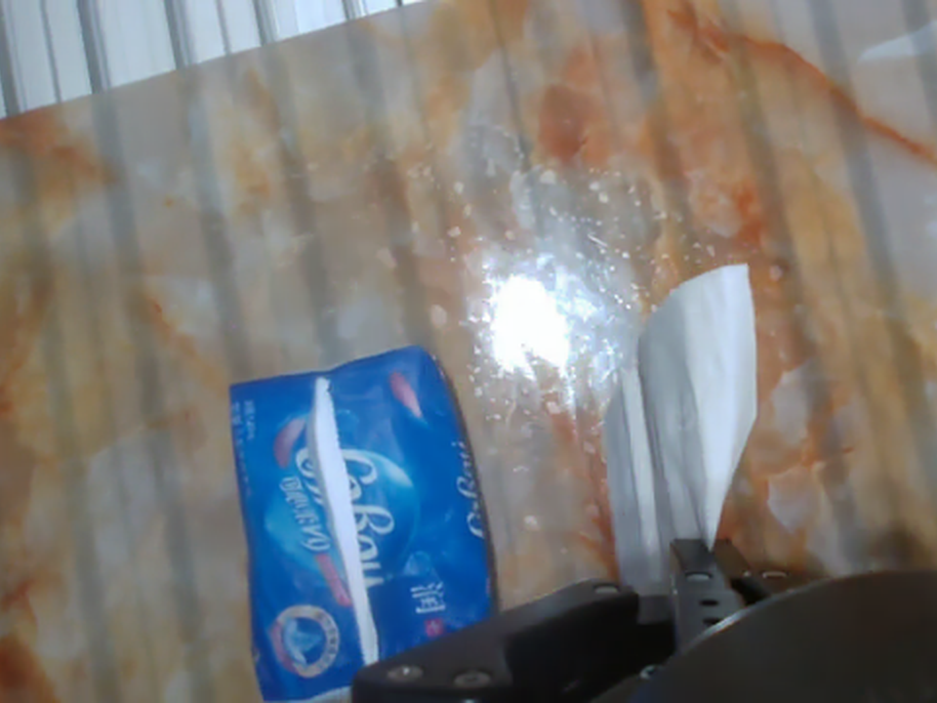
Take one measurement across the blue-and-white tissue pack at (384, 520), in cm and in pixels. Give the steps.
Real span ≈ 10.0 cm
Endpoints: (248, 542), (481, 506)
Apparent span = √((481 - 248)² + (542 - 506)²) = 236 px
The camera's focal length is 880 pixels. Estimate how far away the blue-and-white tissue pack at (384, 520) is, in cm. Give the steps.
Distance from the camera = focal length · real span / apparent span = 880 · 10.0 / 236 = 37.3 cm
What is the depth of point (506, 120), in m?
0.443
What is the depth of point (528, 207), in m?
0.439
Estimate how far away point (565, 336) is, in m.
0.433
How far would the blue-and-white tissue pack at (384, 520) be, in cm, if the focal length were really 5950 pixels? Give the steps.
Distance from the camera = focal length · real span / apparent span = 5950 · 10.0 / 236 = 252.1 cm
